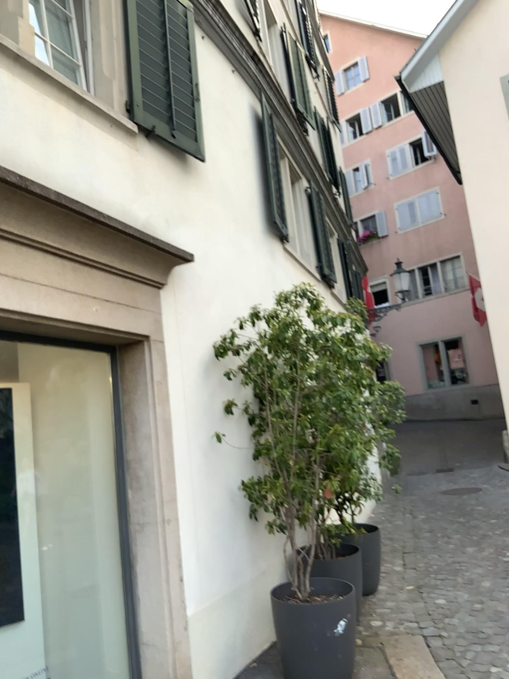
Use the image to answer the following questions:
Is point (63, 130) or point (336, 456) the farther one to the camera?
point (336, 456)

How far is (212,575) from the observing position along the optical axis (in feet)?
12.0

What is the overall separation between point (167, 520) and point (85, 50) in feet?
10.0

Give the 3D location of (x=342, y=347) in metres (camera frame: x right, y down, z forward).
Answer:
(0.60, 0.07, 3.93)

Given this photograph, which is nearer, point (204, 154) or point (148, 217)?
point (148, 217)

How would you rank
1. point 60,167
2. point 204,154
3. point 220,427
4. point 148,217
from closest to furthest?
point 60,167 < point 148,217 < point 220,427 < point 204,154

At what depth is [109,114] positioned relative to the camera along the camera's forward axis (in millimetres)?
3551

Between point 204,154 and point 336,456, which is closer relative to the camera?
point 336,456

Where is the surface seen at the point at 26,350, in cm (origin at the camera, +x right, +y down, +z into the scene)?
(-156, 9, 388)

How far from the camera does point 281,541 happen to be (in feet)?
15.1

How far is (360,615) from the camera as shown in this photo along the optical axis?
4.36 meters

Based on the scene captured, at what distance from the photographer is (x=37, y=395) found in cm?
379

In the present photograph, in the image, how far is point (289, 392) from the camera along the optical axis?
12.9 ft

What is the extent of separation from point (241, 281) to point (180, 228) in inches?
41.6

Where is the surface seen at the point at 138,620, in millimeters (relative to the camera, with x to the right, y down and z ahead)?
(-676, 1627, 3270)

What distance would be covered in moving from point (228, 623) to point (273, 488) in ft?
2.99

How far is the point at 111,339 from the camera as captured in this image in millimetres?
3332

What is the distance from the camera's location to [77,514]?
3.64m

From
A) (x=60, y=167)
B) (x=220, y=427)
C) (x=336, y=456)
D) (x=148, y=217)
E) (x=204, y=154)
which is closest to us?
(x=60, y=167)

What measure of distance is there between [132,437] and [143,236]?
1.21m

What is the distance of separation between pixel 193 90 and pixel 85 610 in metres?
3.78

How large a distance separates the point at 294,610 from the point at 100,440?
1.57m

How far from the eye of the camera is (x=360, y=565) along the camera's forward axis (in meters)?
4.42
